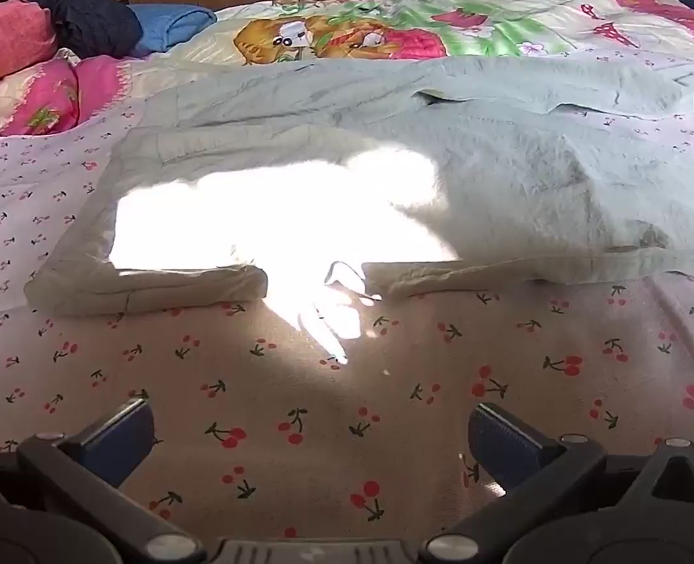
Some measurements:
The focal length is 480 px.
Say the depth of the point at x=186, y=51.
A. 21.8 centimetres
B. 78.2 centimetres
C. 148.1 centimetres
D. 41.3 centimetres
B
What distance separates the point at x=330, y=195 from the camera?
A. 73.0 centimetres
B. 47.8 centimetres
C. 31.2 centimetres
D. 20.4 centimetres
C
Length of the straight line joining the point at x=330, y=195 and the point at x=186, y=51?
A. 66.1 centimetres
B. 119.4 centimetres
C. 215.8 centimetres
D. 390.0 centimetres
A
Check: the point at x=478, y=170 nearer than 20 centimetres to camera?
A. Yes
B. No
B
Let me know whether the point at x=71, y=56 is farther from the camera than 60 centimetres.
A. No
B. Yes
B
Is the point at x=155, y=482 more remote from the camera than the point at x=499, y=317?
A. Yes
B. No
B
In this picture, how far from the camera is the point at x=211, y=122?
A. 75.4 centimetres
B. 44.0 centimetres
C. 221.7 centimetres
D. 129.3 centimetres
B
